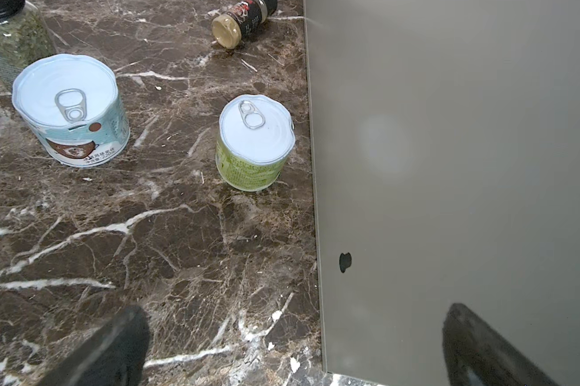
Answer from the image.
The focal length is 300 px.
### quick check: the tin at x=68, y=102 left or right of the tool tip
left

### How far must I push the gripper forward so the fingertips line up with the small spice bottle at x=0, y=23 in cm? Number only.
19.1

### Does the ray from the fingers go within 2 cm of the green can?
No

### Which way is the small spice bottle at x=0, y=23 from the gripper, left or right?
left

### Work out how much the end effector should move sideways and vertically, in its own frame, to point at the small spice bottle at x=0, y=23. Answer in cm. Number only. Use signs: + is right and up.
-22.5, 6.9

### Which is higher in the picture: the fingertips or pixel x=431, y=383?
The fingertips

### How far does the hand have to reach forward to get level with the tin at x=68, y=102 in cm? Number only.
18.0

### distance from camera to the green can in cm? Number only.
27.9

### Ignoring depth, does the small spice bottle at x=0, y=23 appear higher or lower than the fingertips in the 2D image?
Higher

